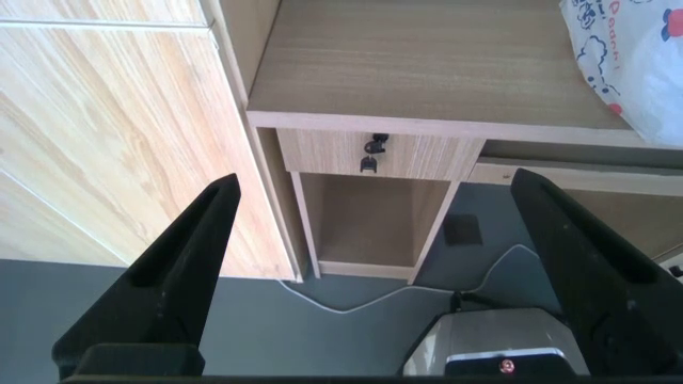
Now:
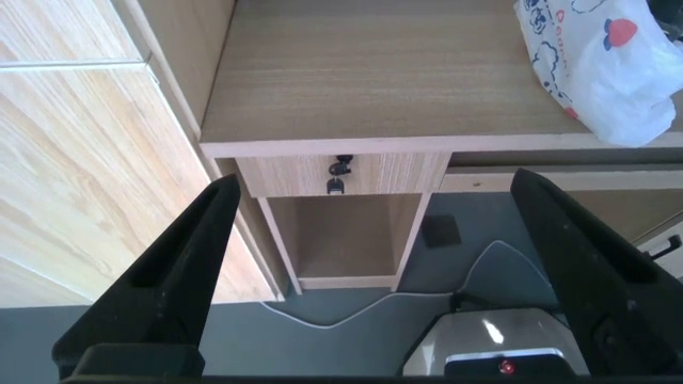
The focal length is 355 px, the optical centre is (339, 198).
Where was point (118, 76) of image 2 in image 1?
[183, 39]
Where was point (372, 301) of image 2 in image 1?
[388, 291]
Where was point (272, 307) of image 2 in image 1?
[290, 287]
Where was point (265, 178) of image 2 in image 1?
[301, 152]
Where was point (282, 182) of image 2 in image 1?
[317, 158]
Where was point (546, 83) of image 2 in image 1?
[591, 78]
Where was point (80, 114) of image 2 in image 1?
[143, 74]
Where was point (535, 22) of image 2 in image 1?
[583, 18]
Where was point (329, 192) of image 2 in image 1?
[361, 171]
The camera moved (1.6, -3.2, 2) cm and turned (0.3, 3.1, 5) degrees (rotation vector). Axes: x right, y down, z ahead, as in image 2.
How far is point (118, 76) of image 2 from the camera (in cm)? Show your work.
Match in image 1: (183, 39)
Lens distortion: small
With the camera's turn undone = (183, 39) rotated by (-0.3, -3.1, -5) degrees = (146, 52)
Disparity in x = 146 − 118 = 28 px
Pixels from centre = 146 − 339 = -193 px
Depth = (focal length × move right − pixels from centre × move ahead) / disparity = (355 × 1.6 − (-193) × 2) / 28 = (568 − (-386)) / 28 = 954 / 28 = 34.1 cm
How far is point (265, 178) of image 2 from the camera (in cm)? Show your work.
Match in image 1: (301, 152)
Lens distortion: small
With the camera's turn undone = (301, 152) rotated by (-0.3, -3.1, -5) degrees = (278, 158)
Disparity in y = 158 − 178 = -20 px
Pixels from centre = 158 − 198 = -40 px
Depth = (focal length × move down − pixels from centre × move ahead) / disparity = (355 × (-3.2) − (-40) × 2) / (-20) = (-1136 − (-80)) / (-20) = -1056 / (-20) = 52.8 cm
